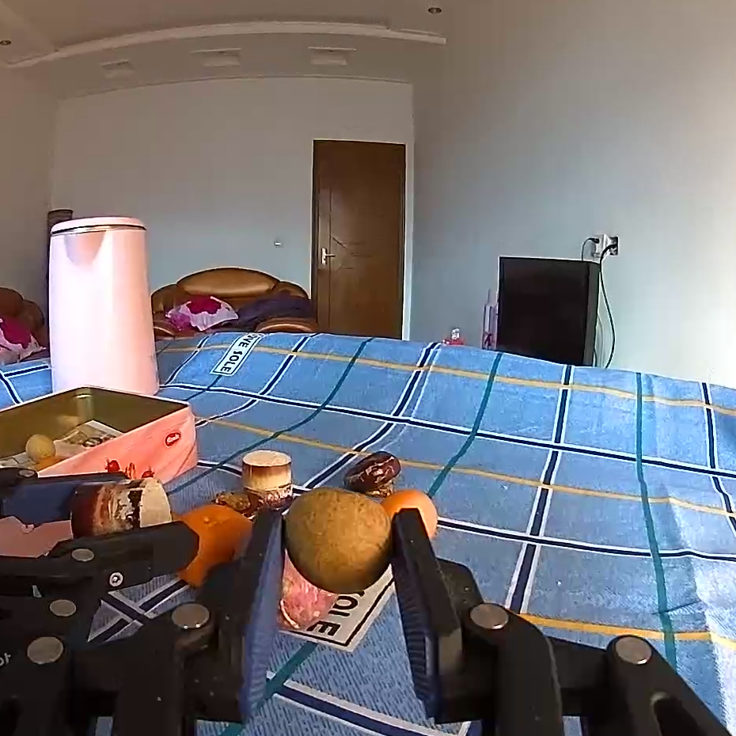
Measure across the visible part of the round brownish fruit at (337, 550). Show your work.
Physical size ≈ 2.4 cm
Edge pixels: (337, 489), (337, 592)
Apparent size = 592 - 489 = 103 px
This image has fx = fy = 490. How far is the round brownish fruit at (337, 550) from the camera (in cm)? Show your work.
Distance = focal length · physical size / apparent size = 490 · 2.4 / 103 = 11.4 cm
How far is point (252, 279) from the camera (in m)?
3.992
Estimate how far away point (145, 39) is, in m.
2.910
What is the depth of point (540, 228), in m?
2.089
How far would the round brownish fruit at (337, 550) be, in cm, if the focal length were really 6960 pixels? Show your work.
Distance = focal length · physical size / apparent size = 6960 · 2.4 / 103 = 162.2 cm
